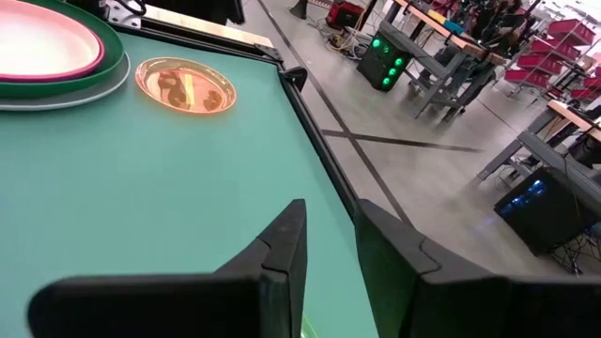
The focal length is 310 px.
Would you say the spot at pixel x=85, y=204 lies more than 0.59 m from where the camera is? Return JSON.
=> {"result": false}
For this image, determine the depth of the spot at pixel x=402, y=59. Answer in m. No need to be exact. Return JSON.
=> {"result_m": 3.42}
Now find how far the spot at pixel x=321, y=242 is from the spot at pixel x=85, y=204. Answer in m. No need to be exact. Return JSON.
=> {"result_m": 0.26}
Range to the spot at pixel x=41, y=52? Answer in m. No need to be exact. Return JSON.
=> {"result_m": 0.41}
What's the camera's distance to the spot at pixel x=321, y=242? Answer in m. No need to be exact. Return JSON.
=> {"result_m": 0.39}
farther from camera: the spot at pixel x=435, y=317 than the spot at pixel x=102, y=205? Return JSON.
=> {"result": false}
